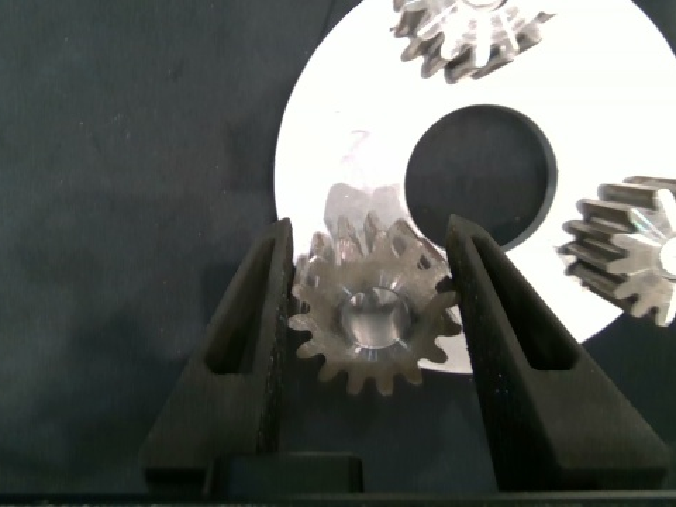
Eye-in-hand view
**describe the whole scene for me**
A pale, shiny ring-shaped plate lies on a dark surface, with metal gears at its top and right. Two black gripper fingers reach in from the bottom, with another toothed gear between their tips.

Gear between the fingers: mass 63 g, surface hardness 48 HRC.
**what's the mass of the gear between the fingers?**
Its mass is 63 g.

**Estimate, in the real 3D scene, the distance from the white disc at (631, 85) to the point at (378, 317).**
12.3 cm

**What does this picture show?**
A wrist-camera view of a black two-finger gripper with a metal gear between its fingertips, above a pale ring-shaped plate with more gears around it.

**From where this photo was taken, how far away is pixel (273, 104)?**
15.7 cm

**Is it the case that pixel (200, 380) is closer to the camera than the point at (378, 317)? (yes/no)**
yes

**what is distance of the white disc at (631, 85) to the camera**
15.5 cm

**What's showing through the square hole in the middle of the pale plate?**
The hole is round, not square, and the dark surface underneath shows through it.

